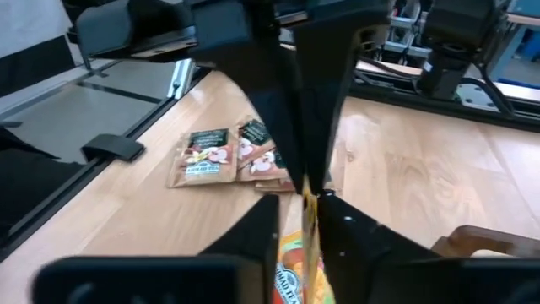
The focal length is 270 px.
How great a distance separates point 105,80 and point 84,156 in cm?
215.2

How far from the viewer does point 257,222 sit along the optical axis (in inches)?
2.96

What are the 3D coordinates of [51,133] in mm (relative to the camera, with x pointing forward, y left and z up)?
(1535, 1245, 110)

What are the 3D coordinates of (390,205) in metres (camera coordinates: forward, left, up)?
(0.263, -0.115, -0.050)

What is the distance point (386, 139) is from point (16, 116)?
2.113m

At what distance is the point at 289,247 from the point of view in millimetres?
219

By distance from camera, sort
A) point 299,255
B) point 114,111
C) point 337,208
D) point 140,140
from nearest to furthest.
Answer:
1. point 337,208
2. point 299,255
3. point 140,140
4. point 114,111

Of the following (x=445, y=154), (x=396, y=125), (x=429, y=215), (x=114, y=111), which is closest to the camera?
(x=429, y=215)

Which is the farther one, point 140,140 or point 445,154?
point 445,154

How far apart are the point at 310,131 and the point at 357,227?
52mm

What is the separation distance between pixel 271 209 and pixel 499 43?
43.2 cm

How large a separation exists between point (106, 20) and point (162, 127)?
0.227 metres

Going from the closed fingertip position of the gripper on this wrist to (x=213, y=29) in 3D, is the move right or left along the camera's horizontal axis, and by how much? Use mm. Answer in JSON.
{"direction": "left", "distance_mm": 33}

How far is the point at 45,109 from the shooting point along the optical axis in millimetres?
1711

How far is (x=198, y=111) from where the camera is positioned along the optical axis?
359 mm

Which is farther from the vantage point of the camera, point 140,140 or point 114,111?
point 114,111

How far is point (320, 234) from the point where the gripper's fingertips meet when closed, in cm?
1.7

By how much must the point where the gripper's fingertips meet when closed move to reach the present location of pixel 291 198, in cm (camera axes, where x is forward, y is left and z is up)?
(15.0, -0.9, -2.5)

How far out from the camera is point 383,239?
0.066m

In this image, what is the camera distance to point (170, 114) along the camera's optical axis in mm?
348

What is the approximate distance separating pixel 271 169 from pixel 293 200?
3.7 centimetres

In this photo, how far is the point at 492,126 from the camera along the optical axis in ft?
1.301

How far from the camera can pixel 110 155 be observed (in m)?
0.278

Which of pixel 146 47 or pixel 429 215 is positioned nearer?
pixel 146 47

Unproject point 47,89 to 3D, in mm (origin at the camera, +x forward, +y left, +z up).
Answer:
(1855, 1533, 439)

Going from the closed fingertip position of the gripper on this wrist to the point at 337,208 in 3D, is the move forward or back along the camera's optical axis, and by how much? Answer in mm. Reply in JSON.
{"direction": "back", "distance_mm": 23}

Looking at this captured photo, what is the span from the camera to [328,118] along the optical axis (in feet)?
0.367
